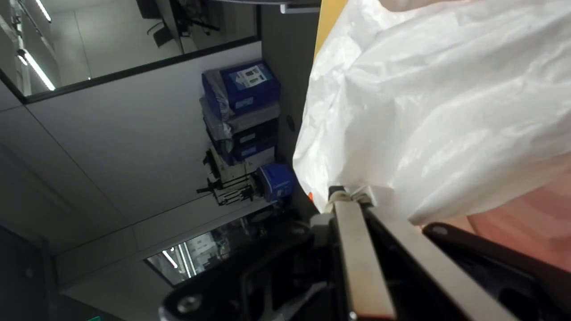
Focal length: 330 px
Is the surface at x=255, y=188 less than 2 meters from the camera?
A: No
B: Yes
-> A: No
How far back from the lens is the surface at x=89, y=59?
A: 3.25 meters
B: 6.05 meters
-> B: 6.05 meters
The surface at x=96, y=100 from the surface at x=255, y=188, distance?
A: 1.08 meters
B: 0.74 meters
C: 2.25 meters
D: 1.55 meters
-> C: 2.25 meters
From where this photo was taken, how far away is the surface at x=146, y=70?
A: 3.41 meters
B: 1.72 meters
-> A: 3.41 meters
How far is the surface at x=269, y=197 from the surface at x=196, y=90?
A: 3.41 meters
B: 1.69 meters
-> B: 1.69 meters
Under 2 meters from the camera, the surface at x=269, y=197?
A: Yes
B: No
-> B: No
